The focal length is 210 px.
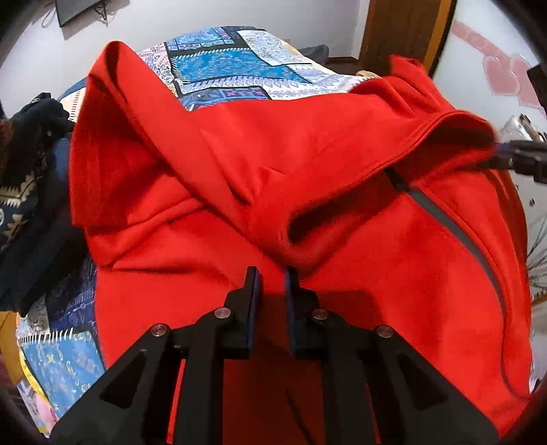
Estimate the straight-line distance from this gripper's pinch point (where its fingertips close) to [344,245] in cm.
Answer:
5.1

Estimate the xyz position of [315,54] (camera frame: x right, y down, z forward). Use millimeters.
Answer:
(294, -1165, 1111)

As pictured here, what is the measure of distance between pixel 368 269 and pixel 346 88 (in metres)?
0.34

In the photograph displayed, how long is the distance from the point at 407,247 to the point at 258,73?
16.72 inches

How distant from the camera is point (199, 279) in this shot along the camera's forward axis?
0.420 feet

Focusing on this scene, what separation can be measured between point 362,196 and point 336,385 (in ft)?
0.42

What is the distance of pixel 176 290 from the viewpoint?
0.405 feet

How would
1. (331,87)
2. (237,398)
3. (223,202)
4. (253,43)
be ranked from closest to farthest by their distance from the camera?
(237,398), (223,202), (331,87), (253,43)

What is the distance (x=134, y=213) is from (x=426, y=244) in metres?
0.22

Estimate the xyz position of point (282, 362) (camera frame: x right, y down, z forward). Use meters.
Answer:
(0.005, 0.078, 0.098)

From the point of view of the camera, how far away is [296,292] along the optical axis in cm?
9.5

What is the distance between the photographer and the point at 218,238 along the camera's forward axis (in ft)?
0.45

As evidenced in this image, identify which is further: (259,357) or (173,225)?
(173,225)

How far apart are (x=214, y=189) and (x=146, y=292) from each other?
0.09 meters

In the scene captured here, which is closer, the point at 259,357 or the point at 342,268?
the point at 259,357

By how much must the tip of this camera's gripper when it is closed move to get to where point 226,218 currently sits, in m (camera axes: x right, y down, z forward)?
(-0.032, -0.036, 0.010)

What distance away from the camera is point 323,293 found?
11.9 centimetres

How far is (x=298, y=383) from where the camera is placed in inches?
3.56

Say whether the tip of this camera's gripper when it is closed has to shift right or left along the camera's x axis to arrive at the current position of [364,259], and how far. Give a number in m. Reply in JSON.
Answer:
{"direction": "right", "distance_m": 0.060}

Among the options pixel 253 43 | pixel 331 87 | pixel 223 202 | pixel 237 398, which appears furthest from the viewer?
pixel 253 43

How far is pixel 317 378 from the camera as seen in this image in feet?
0.30

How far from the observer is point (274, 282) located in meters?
0.12

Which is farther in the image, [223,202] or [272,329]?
[223,202]

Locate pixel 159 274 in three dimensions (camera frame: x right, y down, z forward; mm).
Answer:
(-80, 37, 129)

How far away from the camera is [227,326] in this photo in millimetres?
72

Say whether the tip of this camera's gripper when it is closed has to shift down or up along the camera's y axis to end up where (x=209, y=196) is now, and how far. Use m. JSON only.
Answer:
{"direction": "up", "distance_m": 0.051}

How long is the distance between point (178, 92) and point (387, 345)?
0.35 metres
